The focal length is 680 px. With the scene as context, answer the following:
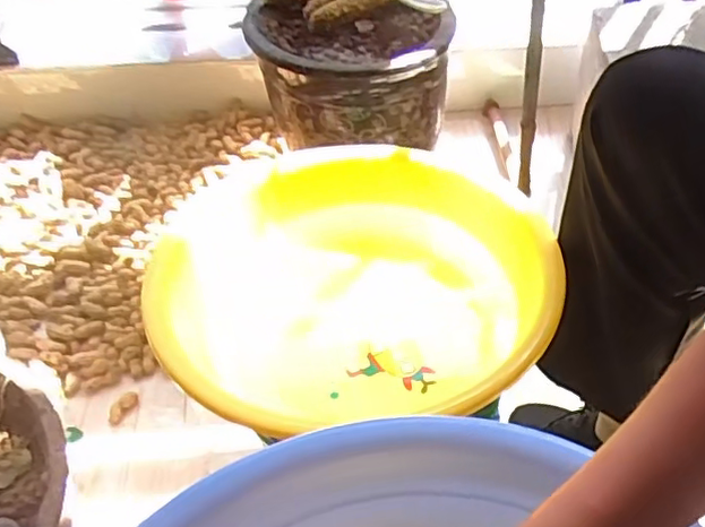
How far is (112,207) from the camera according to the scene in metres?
1.160

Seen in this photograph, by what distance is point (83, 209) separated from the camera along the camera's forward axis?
3.817 feet

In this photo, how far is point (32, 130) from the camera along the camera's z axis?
1.317 meters

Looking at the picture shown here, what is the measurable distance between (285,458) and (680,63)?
360 mm

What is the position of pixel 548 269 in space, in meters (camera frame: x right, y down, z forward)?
(0.169, 0.005, 0.564)

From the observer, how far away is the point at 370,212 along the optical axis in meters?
0.719

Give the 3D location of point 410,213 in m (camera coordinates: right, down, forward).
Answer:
(0.064, -0.051, 0.716)

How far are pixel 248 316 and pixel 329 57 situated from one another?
1.165ft

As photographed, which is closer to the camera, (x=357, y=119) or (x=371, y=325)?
(x=371, y=325)

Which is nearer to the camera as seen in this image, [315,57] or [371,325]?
[371,325]

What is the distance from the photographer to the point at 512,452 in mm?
394

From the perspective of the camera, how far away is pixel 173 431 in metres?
0.905

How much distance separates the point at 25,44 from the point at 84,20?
0.351ft

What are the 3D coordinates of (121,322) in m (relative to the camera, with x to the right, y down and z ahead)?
(-0.303, 0.087, 0.992)

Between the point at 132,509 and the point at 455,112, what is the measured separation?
0.872 metres

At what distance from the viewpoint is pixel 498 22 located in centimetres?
120.4

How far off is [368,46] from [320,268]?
0.338 meters

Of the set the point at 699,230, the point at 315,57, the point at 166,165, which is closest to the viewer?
the point at 699,230

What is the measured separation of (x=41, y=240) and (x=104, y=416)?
341mm

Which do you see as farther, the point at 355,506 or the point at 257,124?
the point at 257,124

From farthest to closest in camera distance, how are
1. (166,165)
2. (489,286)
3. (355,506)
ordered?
(166,165)
(489,286)
(355,506)

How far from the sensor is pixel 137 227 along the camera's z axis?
1124 mm

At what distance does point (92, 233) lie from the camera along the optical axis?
3.670 feet
